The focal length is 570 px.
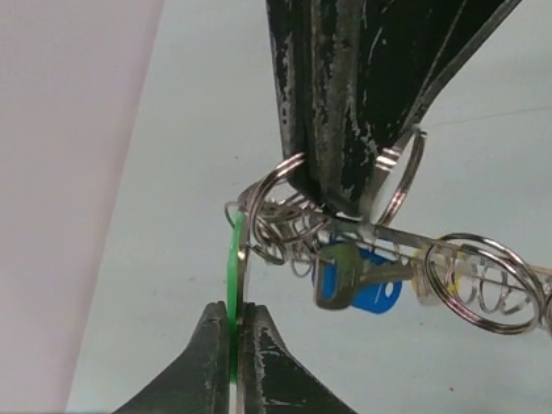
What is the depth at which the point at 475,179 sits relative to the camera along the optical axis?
0.421 m

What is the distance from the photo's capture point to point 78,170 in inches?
28.09

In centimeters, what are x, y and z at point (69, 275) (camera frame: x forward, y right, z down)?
(70.4, -26.5, 8.7)

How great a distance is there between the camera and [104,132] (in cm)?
74.0

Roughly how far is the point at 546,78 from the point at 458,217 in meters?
0.112

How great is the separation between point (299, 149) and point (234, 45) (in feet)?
1.918

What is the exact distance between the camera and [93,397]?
0.659 metres

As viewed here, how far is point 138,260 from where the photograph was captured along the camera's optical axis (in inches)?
26.55

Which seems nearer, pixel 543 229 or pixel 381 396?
pixel 543 229

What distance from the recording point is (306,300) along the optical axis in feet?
1.615

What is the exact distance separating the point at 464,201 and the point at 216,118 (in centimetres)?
32.1

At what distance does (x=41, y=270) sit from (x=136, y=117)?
240mm

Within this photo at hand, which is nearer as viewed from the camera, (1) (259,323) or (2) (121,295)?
(1) (259,323)

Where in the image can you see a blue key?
[366, 284]

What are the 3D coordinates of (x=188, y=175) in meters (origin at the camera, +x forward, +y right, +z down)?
(0.653, -0.102, -0.036)

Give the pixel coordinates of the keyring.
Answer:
(527, 281)

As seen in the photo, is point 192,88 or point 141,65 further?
point 141,65

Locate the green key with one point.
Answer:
(234,268)

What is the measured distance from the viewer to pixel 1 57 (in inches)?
25.33

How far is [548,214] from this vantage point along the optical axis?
1.246ft
